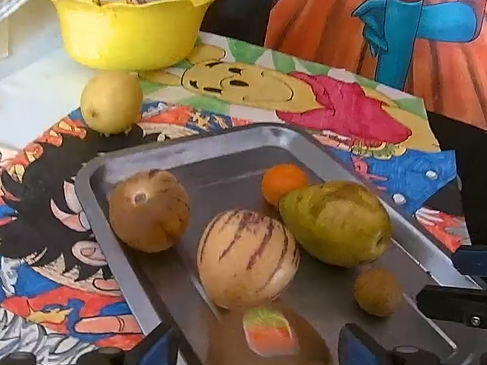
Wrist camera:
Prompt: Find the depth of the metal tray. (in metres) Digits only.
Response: 0.313

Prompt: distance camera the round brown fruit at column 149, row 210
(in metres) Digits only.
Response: 0.218

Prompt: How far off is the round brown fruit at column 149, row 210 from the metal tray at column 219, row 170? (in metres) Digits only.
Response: 0.106

